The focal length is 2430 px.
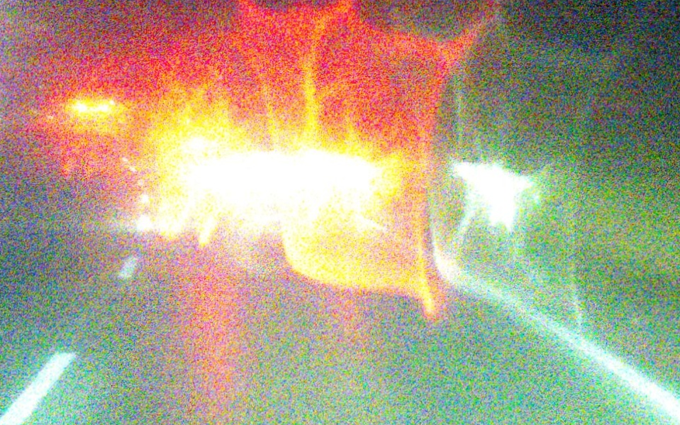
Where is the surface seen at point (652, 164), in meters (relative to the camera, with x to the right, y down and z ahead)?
(4.73, -0.72, 36.75)

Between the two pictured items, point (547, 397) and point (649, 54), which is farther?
point (649, 54)

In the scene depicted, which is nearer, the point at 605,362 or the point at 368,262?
the point at 605,362

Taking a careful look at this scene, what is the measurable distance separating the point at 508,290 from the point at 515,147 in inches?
298

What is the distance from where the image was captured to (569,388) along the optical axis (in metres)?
14.5

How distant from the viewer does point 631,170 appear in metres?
36.5

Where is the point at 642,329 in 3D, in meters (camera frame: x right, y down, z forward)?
(2.13, 0.82, 17.14)

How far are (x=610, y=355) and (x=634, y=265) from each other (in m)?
8.57

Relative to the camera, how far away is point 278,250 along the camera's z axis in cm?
2780

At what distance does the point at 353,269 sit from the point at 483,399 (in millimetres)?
14251

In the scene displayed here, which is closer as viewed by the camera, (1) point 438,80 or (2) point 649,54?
(2) point 649,54

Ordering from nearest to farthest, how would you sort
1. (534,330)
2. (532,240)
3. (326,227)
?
(534,330)
(326,227)
(532,240)

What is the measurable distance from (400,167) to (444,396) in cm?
1375

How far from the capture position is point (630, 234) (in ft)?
93.0

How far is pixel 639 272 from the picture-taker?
2450 centimetres

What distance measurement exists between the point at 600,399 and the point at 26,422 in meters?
3.48

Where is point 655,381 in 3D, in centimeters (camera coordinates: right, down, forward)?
(194, 103, 1495)

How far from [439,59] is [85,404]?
49321mm

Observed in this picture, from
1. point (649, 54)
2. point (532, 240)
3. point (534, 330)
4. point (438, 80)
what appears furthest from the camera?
point (438, 80)

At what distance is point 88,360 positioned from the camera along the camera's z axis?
52.5ft

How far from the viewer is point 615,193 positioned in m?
32.2

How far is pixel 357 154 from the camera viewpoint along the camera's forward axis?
27905 mm

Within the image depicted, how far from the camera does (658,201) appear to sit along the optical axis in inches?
1192
